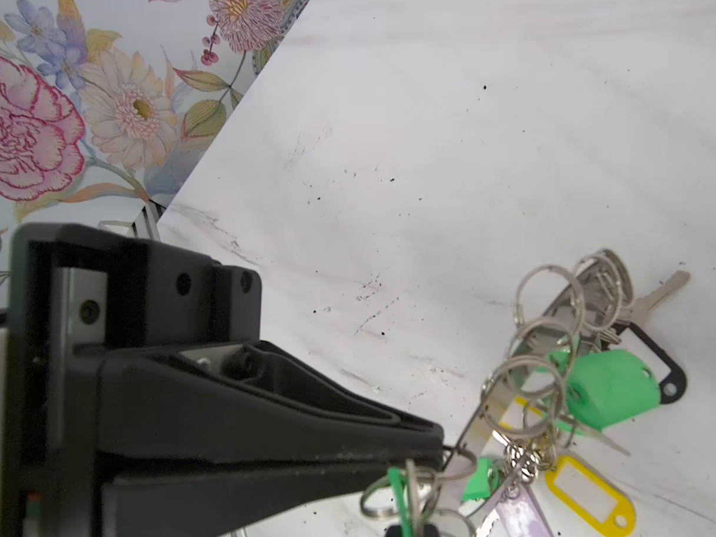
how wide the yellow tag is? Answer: ~2.3 cm.
